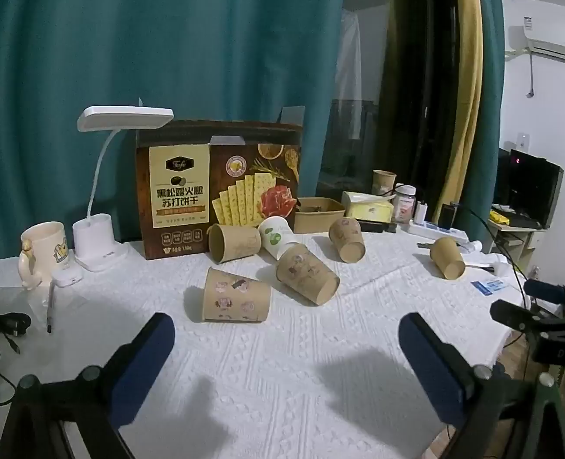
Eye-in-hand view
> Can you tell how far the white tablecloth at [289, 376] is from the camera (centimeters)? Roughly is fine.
27 cm
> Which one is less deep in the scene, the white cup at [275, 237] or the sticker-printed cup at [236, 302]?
the sticker-printed cup
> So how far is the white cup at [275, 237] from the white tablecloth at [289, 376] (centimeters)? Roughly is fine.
28 cm
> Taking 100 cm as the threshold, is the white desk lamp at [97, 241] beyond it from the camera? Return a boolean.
false
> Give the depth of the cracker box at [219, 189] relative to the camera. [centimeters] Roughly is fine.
49 cm
